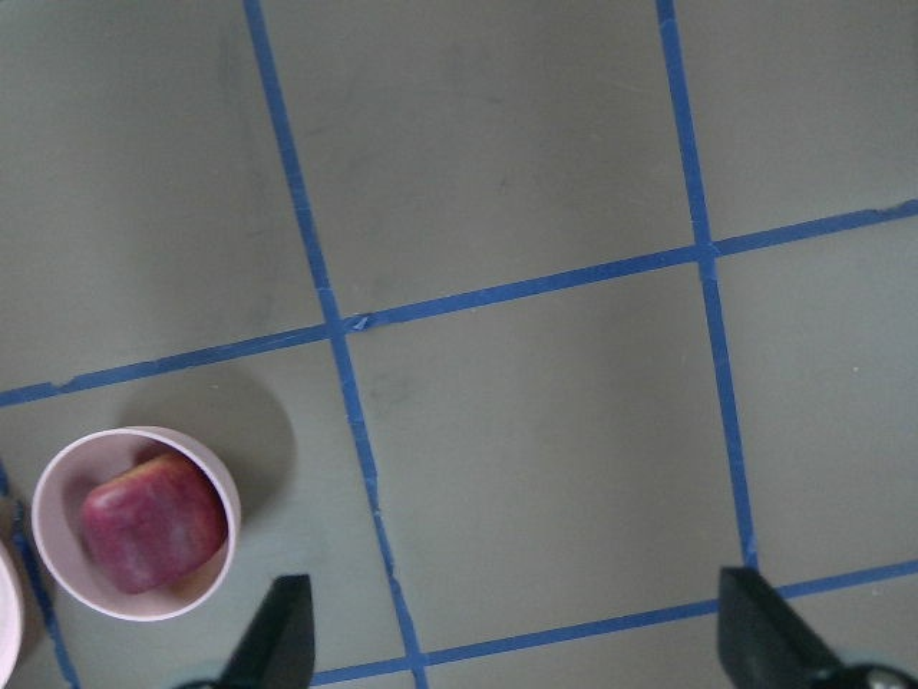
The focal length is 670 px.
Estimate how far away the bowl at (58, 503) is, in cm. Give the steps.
Actual size ≈ 12.7 cm
Edges: (32, 523), (240, 523)
Apparent size = 240 − 32 = 208 px
Distance from the camera = focal length × actual size / apparent size = 670 × 12.7 / 208 = 40.9 cm
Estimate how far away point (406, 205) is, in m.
0.404
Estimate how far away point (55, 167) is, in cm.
40.2
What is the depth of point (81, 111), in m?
0.396
